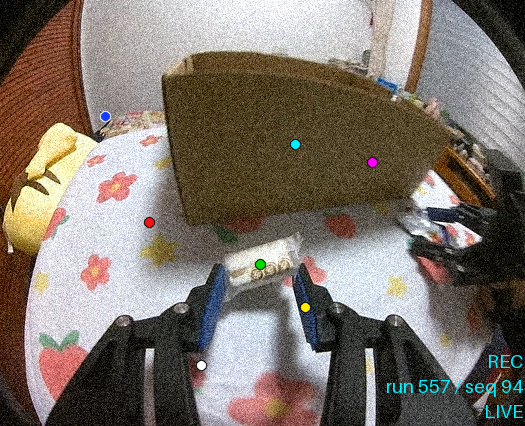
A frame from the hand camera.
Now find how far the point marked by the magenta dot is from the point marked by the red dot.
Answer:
Roughly 21.0 cm.
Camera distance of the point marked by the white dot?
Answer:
Depth: 9.8 cm.
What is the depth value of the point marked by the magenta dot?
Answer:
It's 15.8 cm away.
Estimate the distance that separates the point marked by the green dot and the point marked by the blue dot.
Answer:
About 227.7 cm, straight-line.
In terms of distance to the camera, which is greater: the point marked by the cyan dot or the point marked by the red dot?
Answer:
I think the point marked by the red dot.
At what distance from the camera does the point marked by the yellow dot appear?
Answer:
The camera is 8.6 cm from the point marked by the yellow dot.
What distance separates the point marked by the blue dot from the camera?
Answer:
Close to 138.7 cm.
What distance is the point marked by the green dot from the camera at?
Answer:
It's roughly 11.8 cm from the lens.
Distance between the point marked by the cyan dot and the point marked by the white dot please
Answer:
15.7 cm or so.
